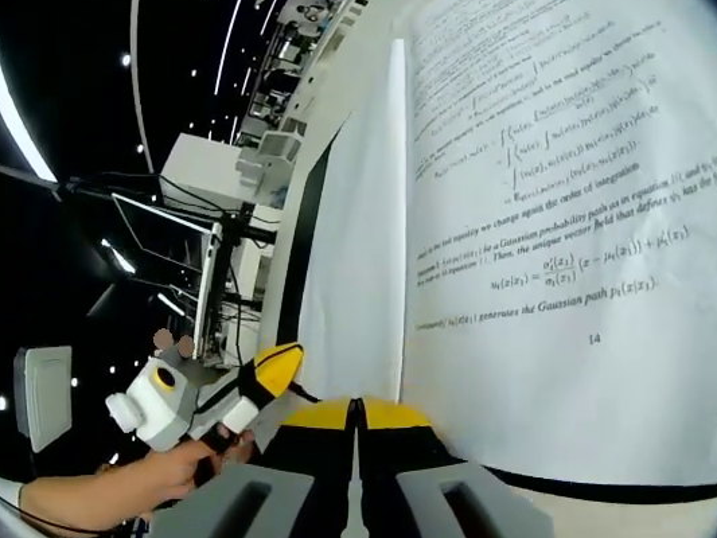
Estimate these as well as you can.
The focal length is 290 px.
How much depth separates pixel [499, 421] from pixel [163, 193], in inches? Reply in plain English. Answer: It's 150.5 inches farther away.
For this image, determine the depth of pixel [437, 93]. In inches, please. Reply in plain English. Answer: The camera is 4.9 inches from pixel [437, 93].
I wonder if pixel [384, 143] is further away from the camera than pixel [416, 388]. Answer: yes
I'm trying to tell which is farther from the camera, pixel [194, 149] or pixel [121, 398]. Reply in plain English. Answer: Pixel [194, 149].
